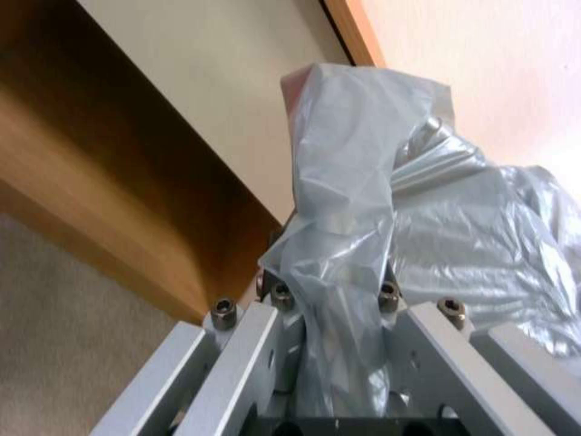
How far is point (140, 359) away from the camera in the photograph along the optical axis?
445 mm

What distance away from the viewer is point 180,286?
1.542 ft

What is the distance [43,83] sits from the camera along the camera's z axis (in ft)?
1.298

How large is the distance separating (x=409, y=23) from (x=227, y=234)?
475mm

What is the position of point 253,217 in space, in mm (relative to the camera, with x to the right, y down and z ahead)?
(-73, 0, 566)

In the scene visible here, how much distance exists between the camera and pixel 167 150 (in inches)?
21.32

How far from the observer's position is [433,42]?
1.943ft

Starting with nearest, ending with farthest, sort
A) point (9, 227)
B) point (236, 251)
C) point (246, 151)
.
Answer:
point (246, 151)
point (9, 227)
point (236, 251)

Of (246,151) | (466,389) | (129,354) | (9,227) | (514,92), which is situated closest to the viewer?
(466,389)

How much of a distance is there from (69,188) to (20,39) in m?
0.157

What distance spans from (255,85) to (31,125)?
0.313 m

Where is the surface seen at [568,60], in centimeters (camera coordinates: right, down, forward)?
(58.3, -24.7, 61.5)

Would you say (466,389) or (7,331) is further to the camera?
(7,331)

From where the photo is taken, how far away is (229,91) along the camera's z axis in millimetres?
266

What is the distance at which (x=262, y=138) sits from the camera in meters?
0.294

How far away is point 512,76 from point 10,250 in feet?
2.997

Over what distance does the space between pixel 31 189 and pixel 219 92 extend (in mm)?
262

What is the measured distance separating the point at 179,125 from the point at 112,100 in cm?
13.2

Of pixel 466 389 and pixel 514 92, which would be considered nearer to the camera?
pixel 466 389

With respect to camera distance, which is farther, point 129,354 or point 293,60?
point 129,354

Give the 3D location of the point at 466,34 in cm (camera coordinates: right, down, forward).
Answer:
(35.2, -27.4, 58.6)

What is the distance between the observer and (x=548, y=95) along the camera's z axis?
0.660 meters

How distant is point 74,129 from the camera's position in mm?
409
